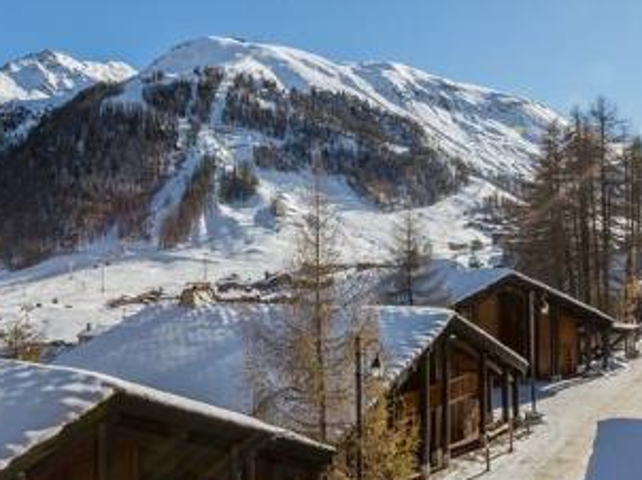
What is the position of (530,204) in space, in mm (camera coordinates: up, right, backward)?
(2315, 13839, -50132)

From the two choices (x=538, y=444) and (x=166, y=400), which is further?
(x=538, y=444)

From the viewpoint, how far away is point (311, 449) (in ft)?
54.6

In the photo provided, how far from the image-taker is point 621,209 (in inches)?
1913

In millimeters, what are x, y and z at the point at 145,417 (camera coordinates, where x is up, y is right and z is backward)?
(-2836, -2797, -12556)

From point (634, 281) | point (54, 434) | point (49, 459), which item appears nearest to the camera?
point (54, 434)

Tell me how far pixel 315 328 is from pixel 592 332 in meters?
29.1

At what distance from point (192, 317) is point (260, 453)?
36.0 feet

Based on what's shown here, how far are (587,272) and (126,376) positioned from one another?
109 feet

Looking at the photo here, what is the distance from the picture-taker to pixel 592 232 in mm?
48054

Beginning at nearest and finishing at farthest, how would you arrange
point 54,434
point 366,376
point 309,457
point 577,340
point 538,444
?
point 54,434 < point 309,457 < point 366,376 < point 538,444 < point 577,340

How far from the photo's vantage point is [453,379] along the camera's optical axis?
2802 cm

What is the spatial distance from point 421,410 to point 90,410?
1644 cm

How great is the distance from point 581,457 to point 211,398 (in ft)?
43.2

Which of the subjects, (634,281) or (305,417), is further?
(634,281)

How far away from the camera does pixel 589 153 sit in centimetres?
4725

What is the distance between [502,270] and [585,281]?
11.1 metres

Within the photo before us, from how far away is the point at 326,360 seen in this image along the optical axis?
20.6m

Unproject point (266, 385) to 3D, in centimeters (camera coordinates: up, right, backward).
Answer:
(-389, -143, -2085)

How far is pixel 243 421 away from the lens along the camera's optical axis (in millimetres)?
13988

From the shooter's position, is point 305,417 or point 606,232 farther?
point 606,232

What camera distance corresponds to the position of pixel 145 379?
23127 millimetres

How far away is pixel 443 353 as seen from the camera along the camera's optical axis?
26735mm
